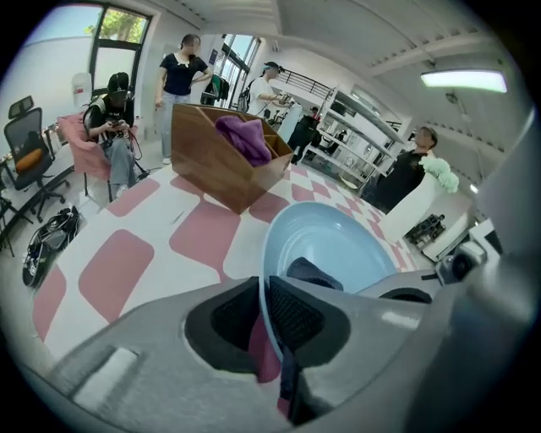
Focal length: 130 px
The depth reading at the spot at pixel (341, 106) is one hundred seventy-one centimetres.
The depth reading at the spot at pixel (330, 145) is two hundred fifty-four centimetres.
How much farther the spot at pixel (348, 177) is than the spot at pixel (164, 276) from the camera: two hundred seventy-one centimetres.
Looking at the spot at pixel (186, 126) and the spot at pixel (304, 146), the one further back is the spot at pixel (304, 146).
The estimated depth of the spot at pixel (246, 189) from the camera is fifteen centimetres.
